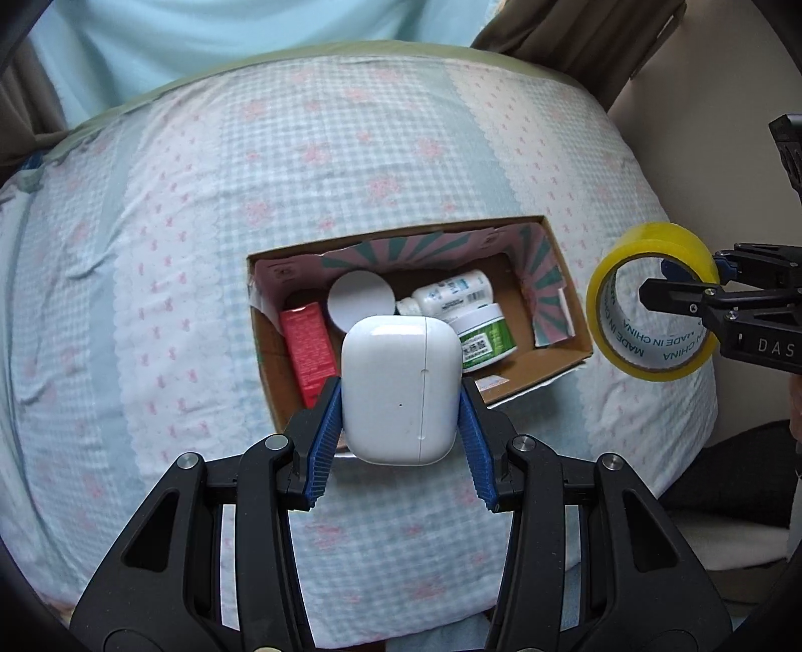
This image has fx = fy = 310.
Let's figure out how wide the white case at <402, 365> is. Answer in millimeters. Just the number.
41
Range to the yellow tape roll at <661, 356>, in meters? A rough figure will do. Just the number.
0.15
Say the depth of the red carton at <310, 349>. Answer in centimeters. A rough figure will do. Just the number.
28
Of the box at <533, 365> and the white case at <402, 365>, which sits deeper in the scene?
box
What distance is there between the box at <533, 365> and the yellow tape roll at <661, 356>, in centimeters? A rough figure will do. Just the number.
16
